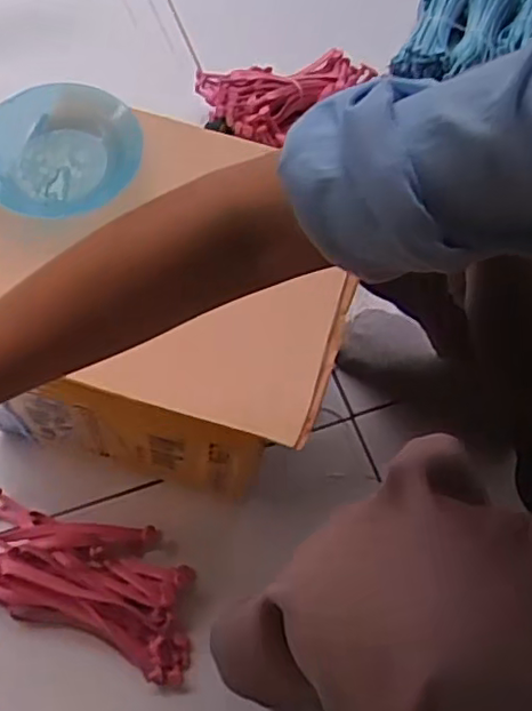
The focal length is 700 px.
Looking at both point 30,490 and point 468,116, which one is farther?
point 30,490

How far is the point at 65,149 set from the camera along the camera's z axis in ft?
1.747

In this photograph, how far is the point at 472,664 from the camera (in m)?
0.286

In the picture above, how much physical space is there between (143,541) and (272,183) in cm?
44.7

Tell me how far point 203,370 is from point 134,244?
172 millimetres

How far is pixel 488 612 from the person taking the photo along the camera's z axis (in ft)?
0.976

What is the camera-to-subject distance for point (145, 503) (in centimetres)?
68.2

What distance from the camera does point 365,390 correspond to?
0.734 meters

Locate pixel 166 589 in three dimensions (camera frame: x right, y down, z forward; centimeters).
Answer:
(-8.8, 20.0, 62.1)

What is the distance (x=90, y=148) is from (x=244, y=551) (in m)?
0.400

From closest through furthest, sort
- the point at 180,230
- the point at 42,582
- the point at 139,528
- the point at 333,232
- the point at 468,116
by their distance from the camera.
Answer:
the point at 468,116, the point at 333,232, the point at 180,230, the point at 42,582, the point at 139,528

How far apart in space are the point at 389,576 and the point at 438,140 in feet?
0.557

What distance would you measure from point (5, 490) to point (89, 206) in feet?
1.013

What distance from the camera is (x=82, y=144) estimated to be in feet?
1.732

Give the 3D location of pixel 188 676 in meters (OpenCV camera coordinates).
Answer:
(-0.068, 0.273, 0.627)

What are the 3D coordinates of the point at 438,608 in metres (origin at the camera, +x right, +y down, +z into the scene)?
(0.066, 0.096, 0.285)

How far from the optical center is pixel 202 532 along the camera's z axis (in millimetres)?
686

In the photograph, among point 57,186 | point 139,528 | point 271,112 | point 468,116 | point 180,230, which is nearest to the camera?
point 468,116

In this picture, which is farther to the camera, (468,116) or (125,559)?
(125,559)

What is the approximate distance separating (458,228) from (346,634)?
6.45 inches

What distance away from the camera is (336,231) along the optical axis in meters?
0.281

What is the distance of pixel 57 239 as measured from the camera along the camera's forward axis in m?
0.533

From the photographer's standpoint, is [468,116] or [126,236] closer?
[468,116]
